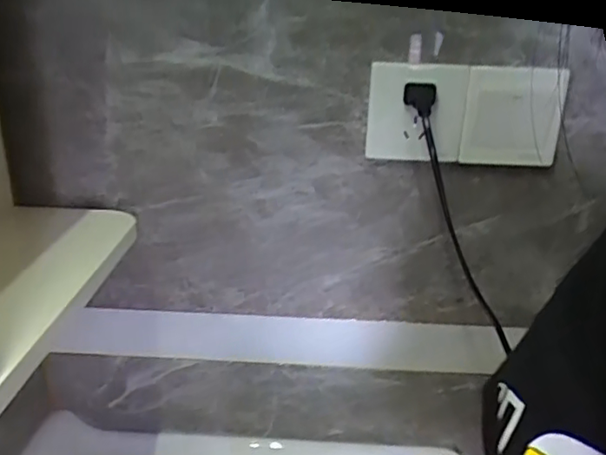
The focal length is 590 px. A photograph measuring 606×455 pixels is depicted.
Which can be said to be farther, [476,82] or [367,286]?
[367,286]

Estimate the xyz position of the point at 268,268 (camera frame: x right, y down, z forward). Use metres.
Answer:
(-0.036, 0.043, 0.614)

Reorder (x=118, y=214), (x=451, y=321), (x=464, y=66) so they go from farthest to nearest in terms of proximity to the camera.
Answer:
(x=451, y=321), (x=118, y=214), (x=464, y=66)

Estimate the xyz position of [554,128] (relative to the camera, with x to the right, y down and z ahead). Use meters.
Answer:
(0.226, -0.089, 0.531)

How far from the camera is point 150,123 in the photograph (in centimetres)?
57.2

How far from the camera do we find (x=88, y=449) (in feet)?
2.266

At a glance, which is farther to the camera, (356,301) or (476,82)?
(356,301)

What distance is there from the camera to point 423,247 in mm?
592

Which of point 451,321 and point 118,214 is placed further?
point 451,321

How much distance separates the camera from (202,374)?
67.9cm

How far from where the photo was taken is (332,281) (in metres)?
0.615

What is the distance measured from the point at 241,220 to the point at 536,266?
0.301 metres

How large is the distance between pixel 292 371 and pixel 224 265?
15.0 centimetres

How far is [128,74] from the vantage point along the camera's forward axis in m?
0.553

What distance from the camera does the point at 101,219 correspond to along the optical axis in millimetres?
543

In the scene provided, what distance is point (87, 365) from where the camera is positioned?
681 mm

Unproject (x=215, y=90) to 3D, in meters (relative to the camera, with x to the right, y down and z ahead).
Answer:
(-0.080, -0.126, 0.543)

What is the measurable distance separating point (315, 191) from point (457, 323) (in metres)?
0.210

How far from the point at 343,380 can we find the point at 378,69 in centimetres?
34.9

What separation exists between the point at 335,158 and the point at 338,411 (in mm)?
306

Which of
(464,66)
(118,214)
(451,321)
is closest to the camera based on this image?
(464,66)

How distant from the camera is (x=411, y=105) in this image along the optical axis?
50.8 cm

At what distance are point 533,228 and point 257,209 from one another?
0.891 feet
